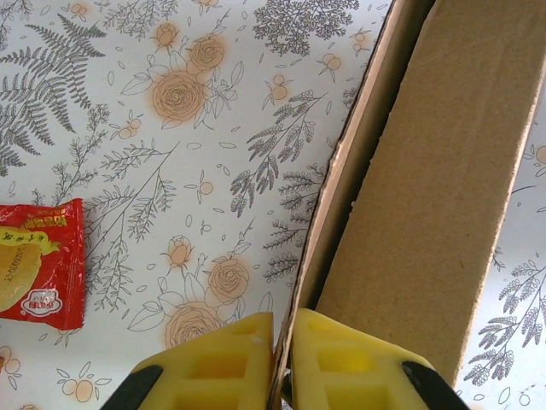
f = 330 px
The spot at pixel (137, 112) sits 0.251m from the camera.
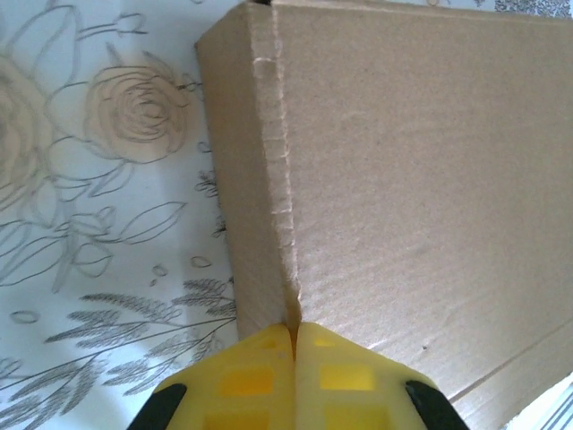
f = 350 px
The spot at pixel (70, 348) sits 0.096m from the camera.
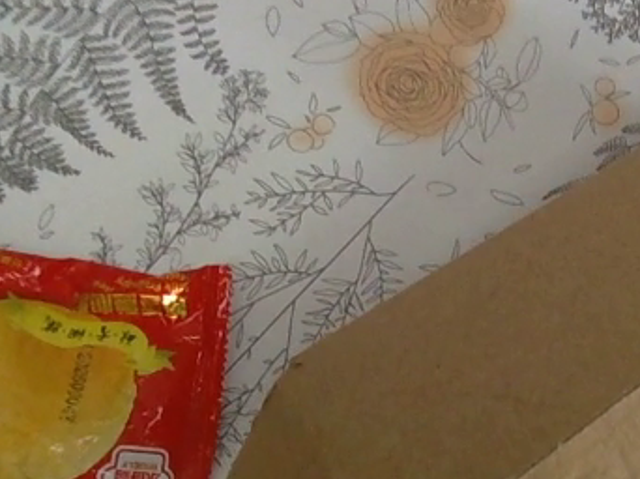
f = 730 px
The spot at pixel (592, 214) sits 0.127m from the camera.
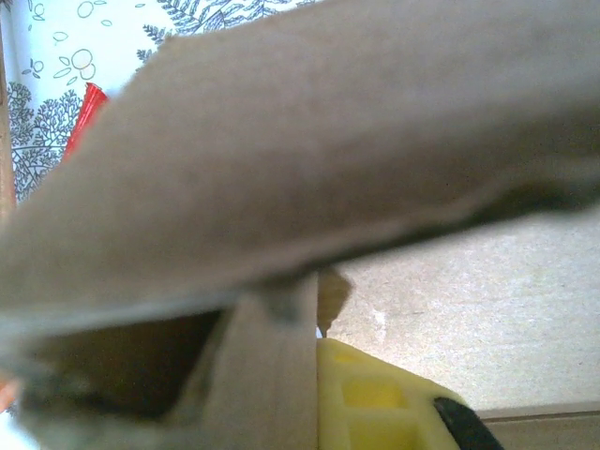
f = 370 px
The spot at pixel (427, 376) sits 0.130m from the camera.
